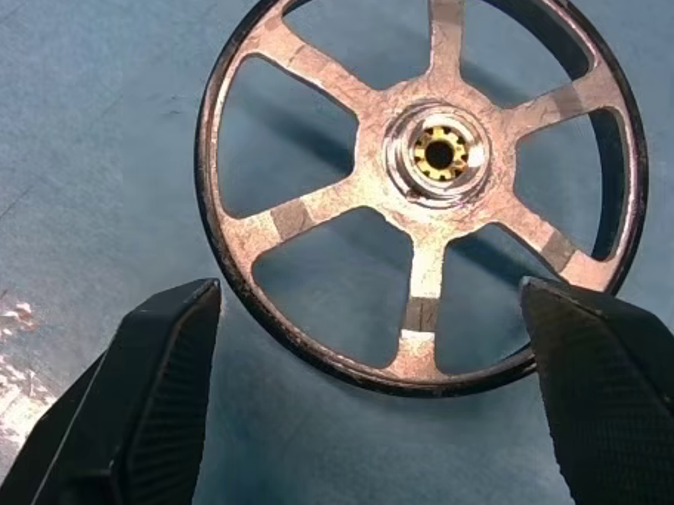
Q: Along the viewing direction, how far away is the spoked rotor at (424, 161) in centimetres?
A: 11.5 centimetres
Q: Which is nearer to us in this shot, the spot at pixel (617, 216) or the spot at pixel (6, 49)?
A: The spot at pixel (617, 216)
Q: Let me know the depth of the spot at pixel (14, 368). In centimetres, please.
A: 12.1 centimetres
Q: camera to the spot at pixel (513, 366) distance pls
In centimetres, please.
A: 11.0 centimetres
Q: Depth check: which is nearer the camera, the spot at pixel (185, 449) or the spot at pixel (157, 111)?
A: The spot at pixel (185, 449)
